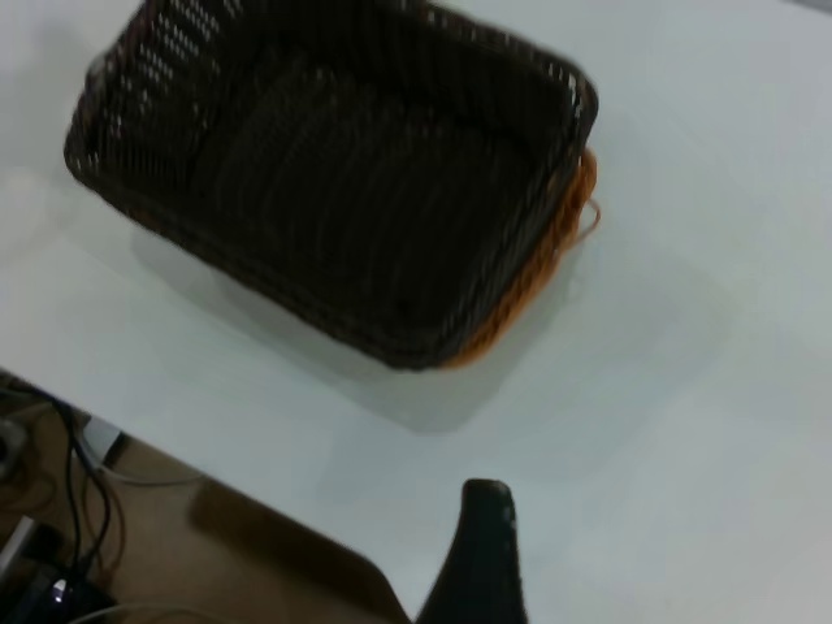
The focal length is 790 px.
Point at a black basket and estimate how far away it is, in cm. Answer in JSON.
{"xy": [338, 169], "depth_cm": 56.3}
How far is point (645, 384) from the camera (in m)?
0.546
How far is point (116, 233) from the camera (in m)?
0.633
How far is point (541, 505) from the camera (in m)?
0.519
